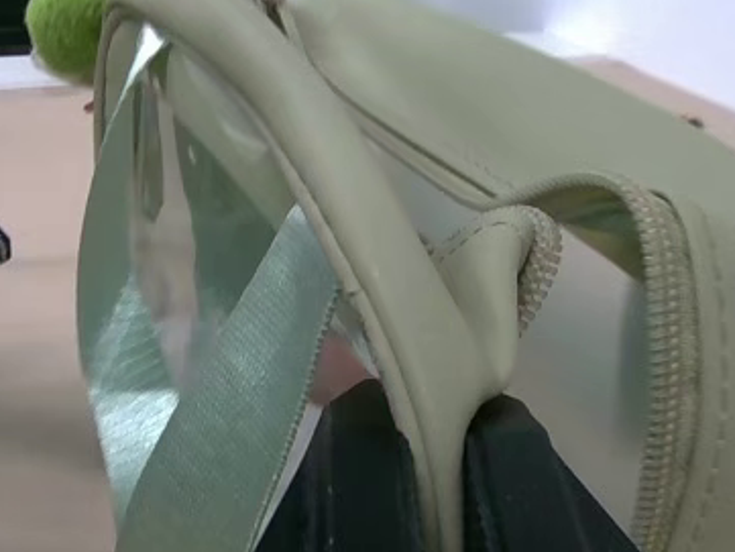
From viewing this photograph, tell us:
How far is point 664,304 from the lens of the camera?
0.300 feet

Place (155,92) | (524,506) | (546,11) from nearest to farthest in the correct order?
(524,506) → (155,92) → (546,11)

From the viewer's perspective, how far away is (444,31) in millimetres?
169

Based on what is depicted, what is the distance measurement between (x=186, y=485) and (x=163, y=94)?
105 millimetres

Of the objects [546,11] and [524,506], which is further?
[546,11]

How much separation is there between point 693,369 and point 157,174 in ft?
0.50

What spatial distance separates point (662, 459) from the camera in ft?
0.30

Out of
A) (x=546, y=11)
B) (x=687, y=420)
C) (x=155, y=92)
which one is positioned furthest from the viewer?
(x=546, y=11)

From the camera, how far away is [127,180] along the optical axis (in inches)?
8.67

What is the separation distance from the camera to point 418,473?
2.77 inches

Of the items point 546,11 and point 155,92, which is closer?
point 155,92

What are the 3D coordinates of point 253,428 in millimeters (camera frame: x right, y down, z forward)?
(-17, 23, 120)

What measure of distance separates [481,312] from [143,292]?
0.483 feet

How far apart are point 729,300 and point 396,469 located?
0.159 feet

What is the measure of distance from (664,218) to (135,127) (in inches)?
6.29

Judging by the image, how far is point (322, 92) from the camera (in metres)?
0.10

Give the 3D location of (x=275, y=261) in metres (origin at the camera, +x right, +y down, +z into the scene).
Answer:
(-0.013, -0.002, 0.112)

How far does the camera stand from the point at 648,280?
0.09m

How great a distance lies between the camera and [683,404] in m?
0.09

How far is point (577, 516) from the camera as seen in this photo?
0.07 meters

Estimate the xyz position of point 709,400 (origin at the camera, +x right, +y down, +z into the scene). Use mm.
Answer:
(39, 14, 92)

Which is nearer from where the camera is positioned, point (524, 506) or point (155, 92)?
point (524, 506)

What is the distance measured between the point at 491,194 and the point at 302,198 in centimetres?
4.0
